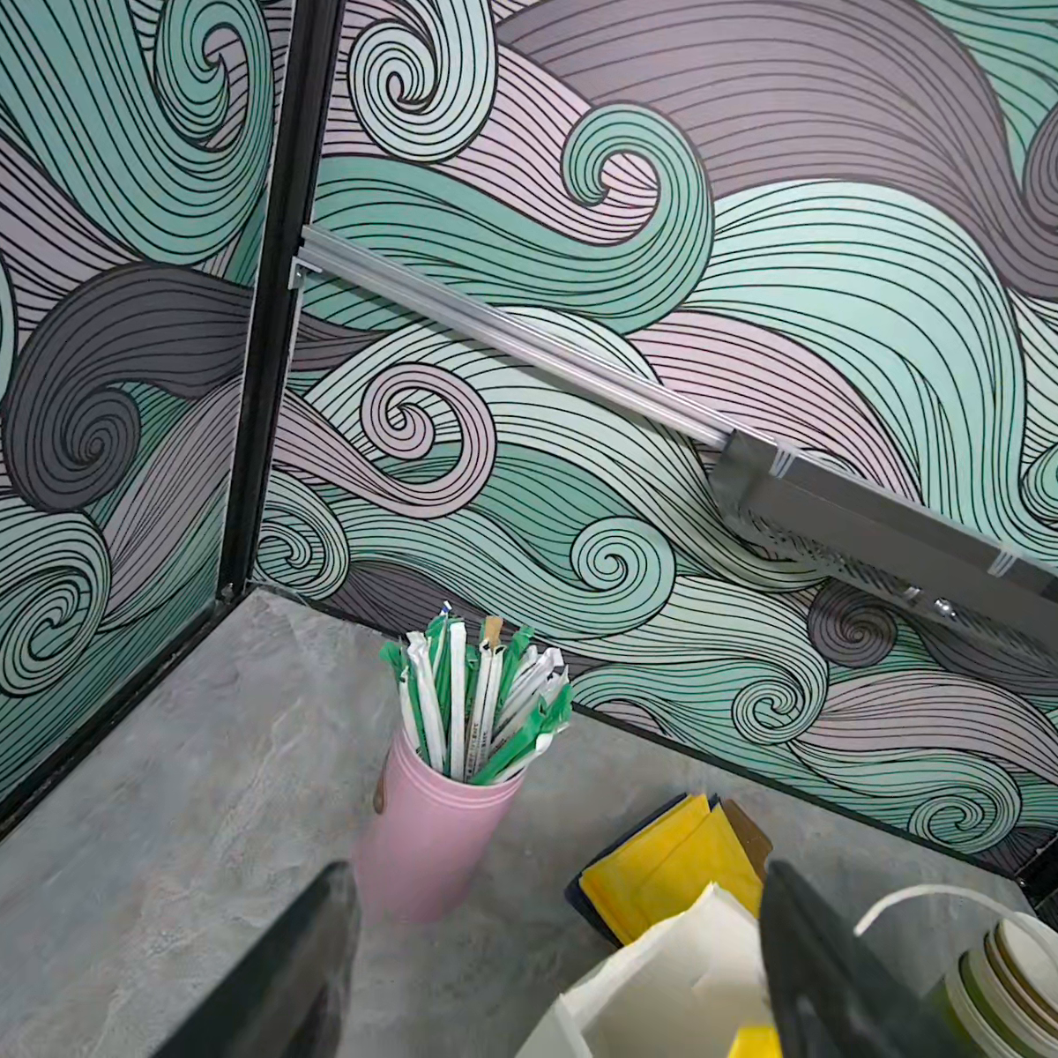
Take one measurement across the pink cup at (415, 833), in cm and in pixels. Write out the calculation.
Actual size ~ 8.9 cm
Opposite edges: (374, 818), (481, 858)
Apparent size = sqrt((481 - 374)**2 + (858 - 818)**2) = 114 px
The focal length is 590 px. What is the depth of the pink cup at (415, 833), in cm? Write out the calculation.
Depth = focal length * actual size / apparent size = 590 * 8.9 / 114 = 46.1 cm
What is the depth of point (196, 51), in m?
0.415
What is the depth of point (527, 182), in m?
0.570
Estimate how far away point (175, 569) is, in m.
0.641
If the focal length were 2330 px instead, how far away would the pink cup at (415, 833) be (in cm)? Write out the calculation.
Depth = focal length * actual size / apparent size = 2330 * 8.9 / 114 = 181.9 cm
